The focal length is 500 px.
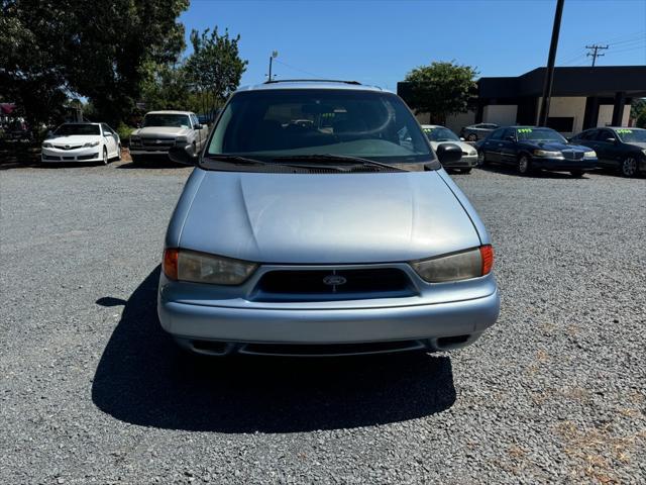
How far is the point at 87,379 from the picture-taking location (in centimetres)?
301

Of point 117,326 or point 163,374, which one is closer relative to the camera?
point 163,374

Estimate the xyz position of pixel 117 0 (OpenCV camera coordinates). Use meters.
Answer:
(-6.79, -7.99, 16.36)

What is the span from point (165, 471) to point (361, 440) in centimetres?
95

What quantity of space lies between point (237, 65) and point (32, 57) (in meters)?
19.8

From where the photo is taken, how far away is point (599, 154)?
15867mm

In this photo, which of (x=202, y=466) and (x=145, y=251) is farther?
(x=145, y=251)

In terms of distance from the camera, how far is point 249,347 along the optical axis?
254 cm

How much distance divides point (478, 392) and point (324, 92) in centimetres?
262

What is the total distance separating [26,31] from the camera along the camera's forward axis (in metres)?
14.9

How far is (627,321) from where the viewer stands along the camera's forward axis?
3.95m

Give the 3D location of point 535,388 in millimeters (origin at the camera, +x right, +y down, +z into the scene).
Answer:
(1274, 874, 2969)

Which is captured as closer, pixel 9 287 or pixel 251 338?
pixel 251 338

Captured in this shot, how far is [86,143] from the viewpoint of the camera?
16.0 meters

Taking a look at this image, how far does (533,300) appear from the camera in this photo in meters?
4.38

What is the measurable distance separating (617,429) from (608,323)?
1.56 metres

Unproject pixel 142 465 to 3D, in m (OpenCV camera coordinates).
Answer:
(-0.83, 1.03, 2.28)

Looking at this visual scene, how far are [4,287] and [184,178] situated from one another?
936 centimetres

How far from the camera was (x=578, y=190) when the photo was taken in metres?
11.7

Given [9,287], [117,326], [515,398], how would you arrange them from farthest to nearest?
[9,287] > [117,326] > [515,398]

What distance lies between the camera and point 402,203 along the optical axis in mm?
2879

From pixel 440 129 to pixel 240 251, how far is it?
1441cm

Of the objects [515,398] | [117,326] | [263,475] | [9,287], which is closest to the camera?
[263,475]
